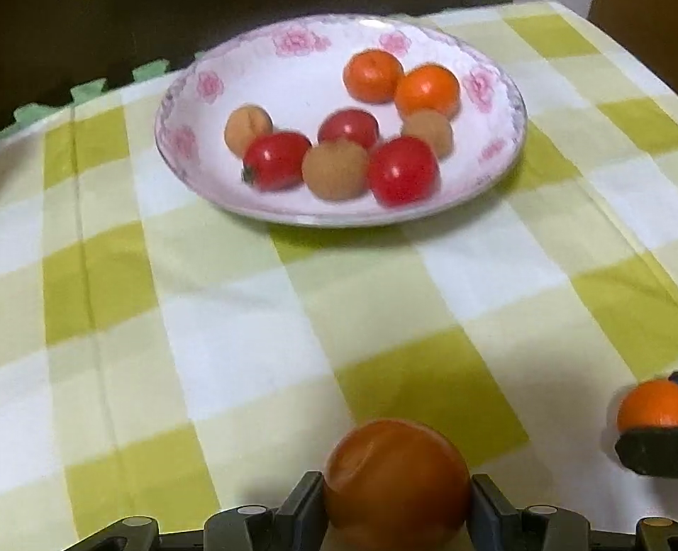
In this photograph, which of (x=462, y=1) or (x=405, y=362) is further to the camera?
(x=462, y=1)

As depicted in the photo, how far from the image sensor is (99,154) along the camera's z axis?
288 mm

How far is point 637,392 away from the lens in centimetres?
16.0

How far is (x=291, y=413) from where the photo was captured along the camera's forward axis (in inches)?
7.48

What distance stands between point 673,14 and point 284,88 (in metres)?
0.743

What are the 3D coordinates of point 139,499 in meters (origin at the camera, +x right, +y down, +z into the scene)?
(-0.074, 0.076, 0.168)

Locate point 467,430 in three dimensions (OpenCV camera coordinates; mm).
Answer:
(47, 56, 184)

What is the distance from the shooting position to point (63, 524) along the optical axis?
0.160 m

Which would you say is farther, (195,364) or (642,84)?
(642,84)

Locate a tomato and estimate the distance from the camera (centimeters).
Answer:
(397, 484), 12.1 centimeters

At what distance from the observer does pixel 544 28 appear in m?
0.368

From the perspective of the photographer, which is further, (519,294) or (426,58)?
(426,58)

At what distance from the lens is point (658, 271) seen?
0.229 m

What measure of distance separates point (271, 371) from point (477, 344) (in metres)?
0.082

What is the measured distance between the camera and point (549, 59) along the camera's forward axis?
344 millimetres

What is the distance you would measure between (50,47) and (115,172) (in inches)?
5.30

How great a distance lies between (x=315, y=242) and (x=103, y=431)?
0.402 feet

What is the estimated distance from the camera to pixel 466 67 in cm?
28.9
